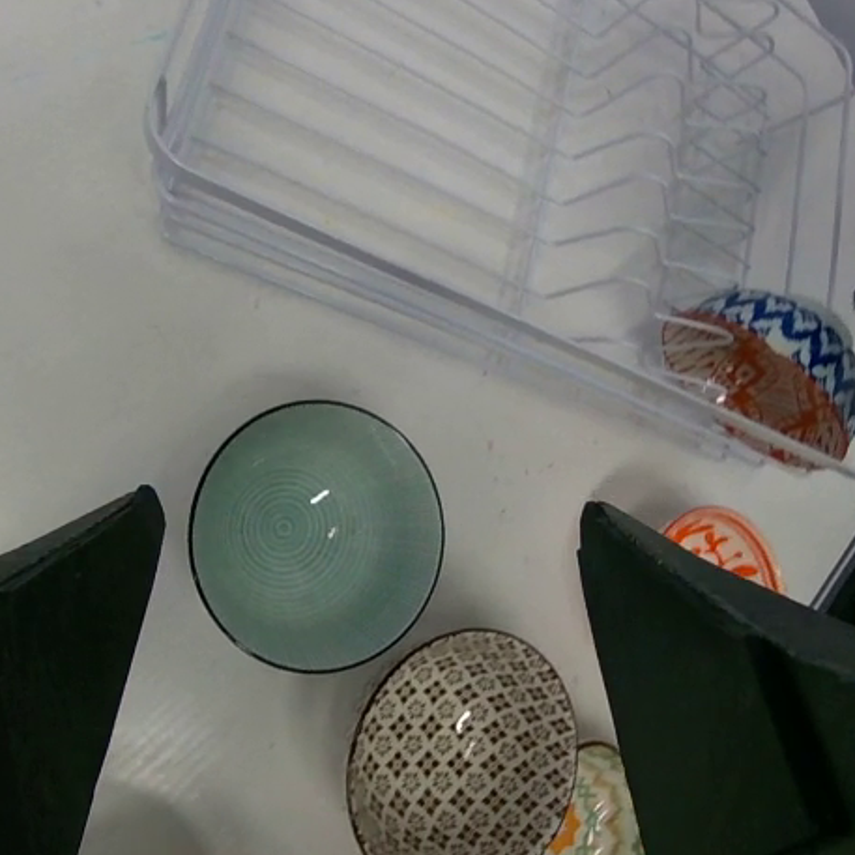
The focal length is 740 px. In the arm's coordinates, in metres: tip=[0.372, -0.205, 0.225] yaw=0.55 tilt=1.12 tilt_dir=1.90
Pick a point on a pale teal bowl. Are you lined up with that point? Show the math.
Pale teal bowl: pixel (315, 526)
Where the gripper would land if lowered straight down: (211, 539)
Error right in the image ~ 0.052 m
Error up in the image ~ 0.009 m
Image right, in the arm's axes = (cos(yaw), sin(yaw)) = (cos(0.55), sin(0.55)) = (0.853, 0.523)
Image up, in the arm's axes = (-sin(yaw), cos(yaw)) = (-0.523, 0.853)
Move = error right * image right + error up * image up = 0.052 * (0.853, 0.523) + 0.009 * (-0.523, 0.853) = (0.040, 0.035) m
New position = tip + move = (0.372, -0.205) + (0.040, 0.035) = (0.412, -0.170) m
Distance to move = sqrt(0.040**2 + 0.035**2) = 0.053 m
Lined up (within 0.02 m)? 0.053 >= 0.02, so no
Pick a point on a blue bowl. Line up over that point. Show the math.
Blue bowl: pixel (801, 330)
Where the gripper would land if lowered straight down: (211, 539)
Error right in the image ~ 0.264 m
Error up in the image ~ 0.107 m
Image right, in the arm's axes = (cos(yaw), sin(yaw)) = (cos(0.55), sin(0.55)) = (0.853, 0.523)
Image up, in the arm's axes = (-sin(yaw), cos(yaw)) = (-0.523, 0.853)
Move = error right * image right + error up * image up = 0.264 * (0.853, 0.523) + 0.107 * (-0.523, 0.853) = (0.169, 0.229) m
New position = tip + move = (0.372, -0.205) + (0.169, 0.229) = (0.541, 0.024) m
Distance to move = sqrt(0.169**2 + 0.229**2) = 0.285 m
Lined up to begin with (within 0.02 m)? 0.285 >= 0.02, so no
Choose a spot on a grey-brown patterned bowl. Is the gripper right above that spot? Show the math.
Grey-brown patterned bowl: pixel (461, 769)
Where the gripper would land if lowered straight down: (211, 539)
Error right in the image ~ 0.125 m
Error up in the image ~ -0.102 m
Image right, in the arm's axes = (cos(yaw), sin(yaw)) = (cos(0.55), sin(0.55)) = (0.853, 0.523)
Image up, in the arm's axes = (-sin(yaw), cos(yaw)) = (-0.523, 0.853)
Move = error right * image right + error up * image up = 0.125 * (0.853, 0.523) + (-0.102) * (-0.523, 0.853) = (0.160, -0.022) m
New position = tip + move = (0.372, -0.205) + (0.160, -0.022) = (0.532, -0.227) m
Distance to move = sqrt(0.160**2 + (-0.022)**2) = 0.162 m
Lined up (within 0.02 m)? 0.162 >= 0.02, so no
